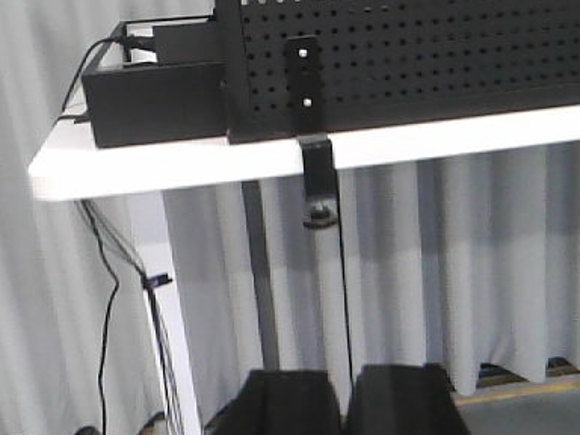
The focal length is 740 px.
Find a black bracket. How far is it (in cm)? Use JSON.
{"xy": [302, 53], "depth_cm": 68.3}
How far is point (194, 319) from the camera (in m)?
1.53
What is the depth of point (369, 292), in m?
1.55
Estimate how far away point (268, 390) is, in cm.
10.4
